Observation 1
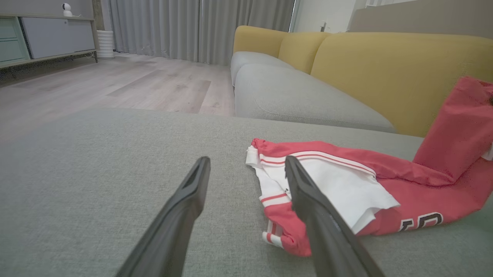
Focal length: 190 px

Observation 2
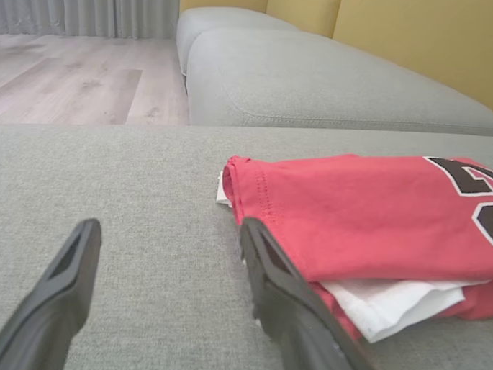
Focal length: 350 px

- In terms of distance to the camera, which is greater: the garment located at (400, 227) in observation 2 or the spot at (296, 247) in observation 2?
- The garment located at (400, 227) in observation 2, I'd say.
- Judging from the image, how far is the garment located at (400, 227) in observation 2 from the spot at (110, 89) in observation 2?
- Estimated: 1.84 meters.
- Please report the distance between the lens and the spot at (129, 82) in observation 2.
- I'd estimate 1.92 meters.
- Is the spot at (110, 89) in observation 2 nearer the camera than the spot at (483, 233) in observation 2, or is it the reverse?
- Looks like the spot at (483, 233) in observation 2.
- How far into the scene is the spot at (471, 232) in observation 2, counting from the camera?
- Roughly 0.24 meters from the viewpoint.
